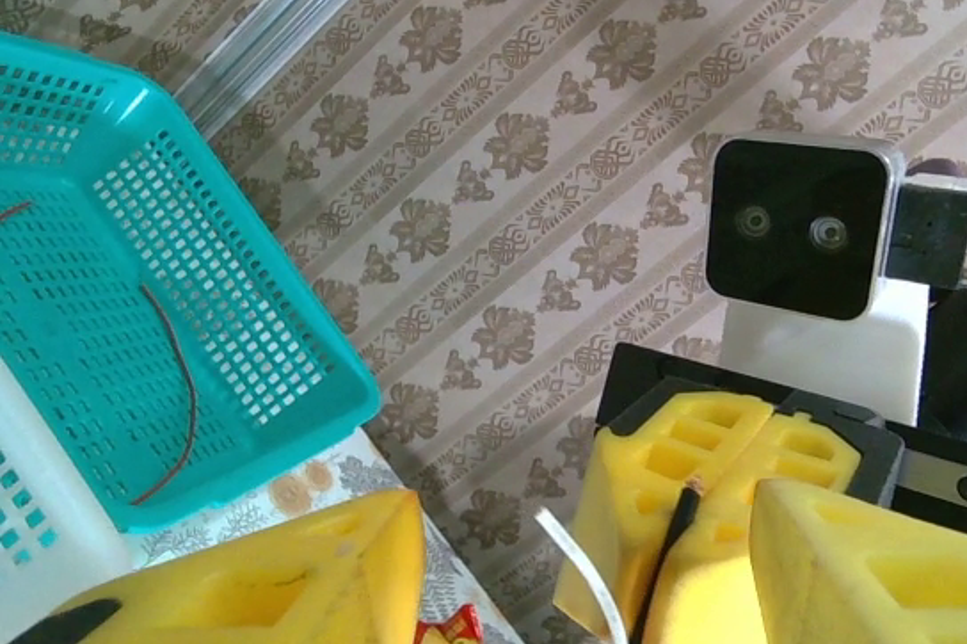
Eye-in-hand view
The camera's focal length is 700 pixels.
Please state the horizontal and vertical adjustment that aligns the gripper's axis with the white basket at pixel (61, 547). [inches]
8.7 in left, 6.5 in down.
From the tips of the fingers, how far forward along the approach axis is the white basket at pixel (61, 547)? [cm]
Roughly 14.0 cm.
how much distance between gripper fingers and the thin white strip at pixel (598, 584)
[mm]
Roughly 15 mm.
